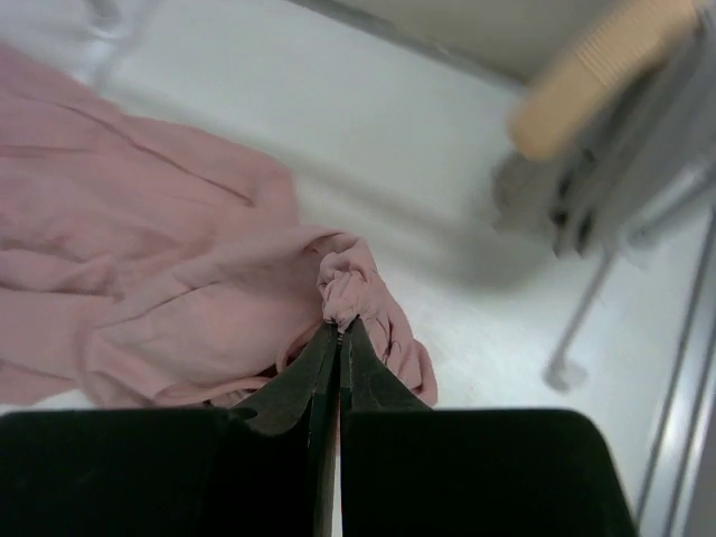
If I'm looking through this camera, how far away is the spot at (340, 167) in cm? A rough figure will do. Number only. 53
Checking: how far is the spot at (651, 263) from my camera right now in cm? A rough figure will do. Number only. 50
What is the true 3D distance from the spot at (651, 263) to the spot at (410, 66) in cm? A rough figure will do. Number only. 38
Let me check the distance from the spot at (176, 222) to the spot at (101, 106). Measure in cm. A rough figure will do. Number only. 19
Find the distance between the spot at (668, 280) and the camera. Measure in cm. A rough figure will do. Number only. 50
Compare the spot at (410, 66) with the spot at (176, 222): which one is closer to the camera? spot at (176, 222)
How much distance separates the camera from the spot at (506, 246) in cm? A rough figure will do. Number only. 51
